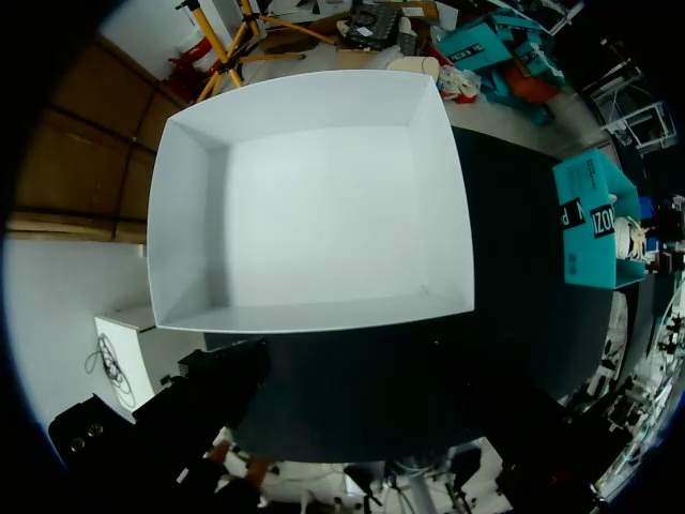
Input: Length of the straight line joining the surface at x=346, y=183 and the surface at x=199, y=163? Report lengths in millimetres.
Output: ~263 mm
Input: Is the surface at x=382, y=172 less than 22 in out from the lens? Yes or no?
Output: yes
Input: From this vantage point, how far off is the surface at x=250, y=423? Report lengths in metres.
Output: ~0.347 m
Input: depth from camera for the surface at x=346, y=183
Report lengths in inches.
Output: ~13.4 in
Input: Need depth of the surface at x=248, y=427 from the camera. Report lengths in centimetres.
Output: ~34.8 cm
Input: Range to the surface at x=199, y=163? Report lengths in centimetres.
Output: ~30.4 cm
